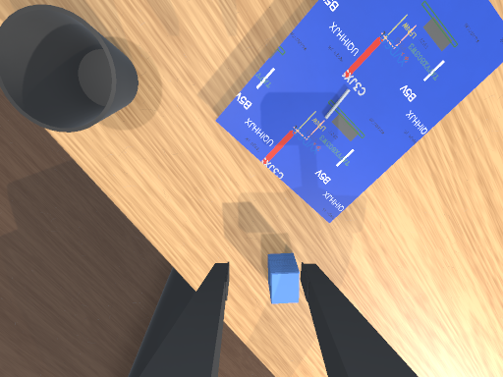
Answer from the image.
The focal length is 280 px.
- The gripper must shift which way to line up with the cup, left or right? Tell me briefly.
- The cup? left.
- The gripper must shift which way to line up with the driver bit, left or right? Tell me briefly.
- The driver bit? right.
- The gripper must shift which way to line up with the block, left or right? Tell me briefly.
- The block? right.
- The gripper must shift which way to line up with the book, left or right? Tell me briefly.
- The book? right.
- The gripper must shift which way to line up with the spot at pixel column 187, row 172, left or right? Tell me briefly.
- The spot at pixel column 187, row 172? left.
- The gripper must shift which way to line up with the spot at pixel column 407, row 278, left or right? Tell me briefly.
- The spot at pixel column 407, row 278? right.
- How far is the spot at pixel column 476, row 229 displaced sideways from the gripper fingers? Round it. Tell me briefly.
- Looks like 10 inches to the right.
